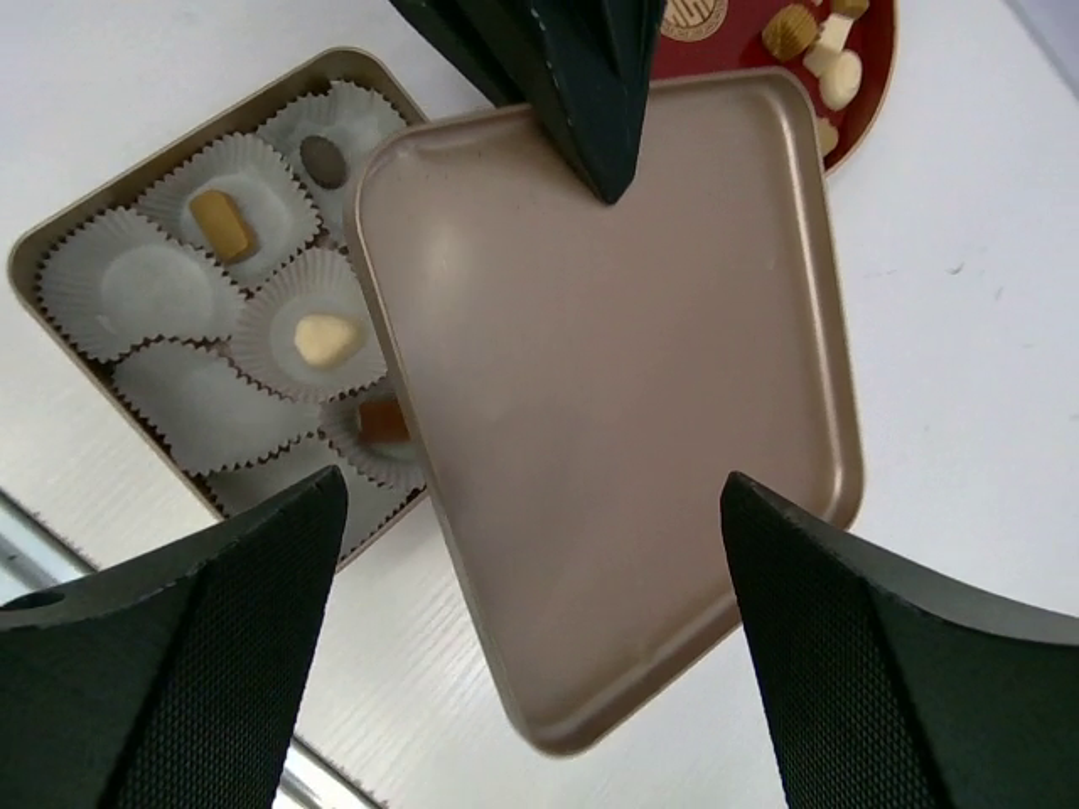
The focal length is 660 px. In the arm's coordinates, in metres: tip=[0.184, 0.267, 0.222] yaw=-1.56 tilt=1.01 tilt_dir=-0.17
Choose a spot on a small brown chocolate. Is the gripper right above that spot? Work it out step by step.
Small brown chocolate: pixel (380, 413)
Spot straight below the gripper: (489, 481)
Error right in the image ≈ -0.026 m
Error up in the image ≈ 0.032 m
Image right, in the arm's axes = (cos(yaw), sin(yaw)) = (cos(-1.56), sin(-1.56)) = (0.011, -1.000)
Image up, in the arm's axes = (-sin(yaw), cos(yaw)) = (1.000, 0.011)
Move = error right * image right + error up * image up = -0.026 * (0.011, -1.000) + 0.032 * (1.000, 0.011) = (0.032, 0.026) m
New position = tip + move = (0.184, 0.267) + (0.032, 0.026) = (0.216, 0.293) m
Length of the move = sqrt(0.032^2 + 0.026^2) = 0.041 m
Lined up (within 0.02 m)? 0.041 >= 0.02, so no
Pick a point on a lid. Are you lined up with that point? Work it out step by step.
Lid: pixel (594, 358)
Spot straight below the gripper: (489, 481)
Error right in the image ≈ 0.034 m
Error up in the image ≈ 0.040 m
Image right, in the arm's axes = (cos(yaw), sin(yaw)) = (cos(-1.56), sin(-1.56)) = (0.011, -1.000)
Image up, in the arm's axes = (-sin(yaw), cos(yaw)) = (1.000, 0.011)
Move = error right * image right + error up * image up = 0.034 * (0.011, -1.000) + 0.040 * (1.000, 0.011) = (0.040, -0.034) m
New position = tip + move = (0.184, 0.267) + (0.040, -0.034) = (0.224, 0.233) m
Length of the move = sqrt(0.040^2 + (-0.034)^2) = 0.052 m
Lined up (within 0.02 m)? 0.052 >= 0.02, so no
